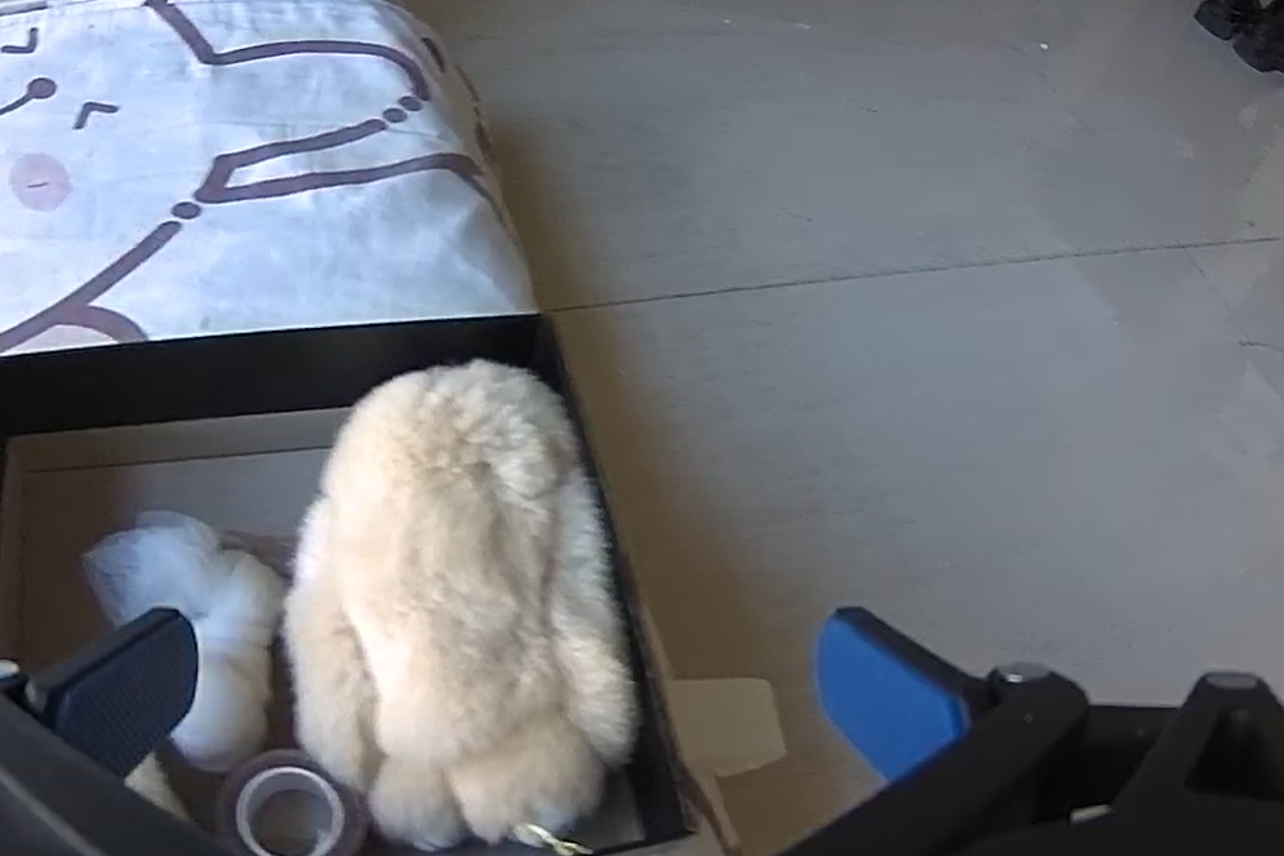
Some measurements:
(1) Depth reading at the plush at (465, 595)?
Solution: 10 in
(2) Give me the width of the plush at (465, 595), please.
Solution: 4 in
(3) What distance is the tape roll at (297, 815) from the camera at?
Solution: 10 in
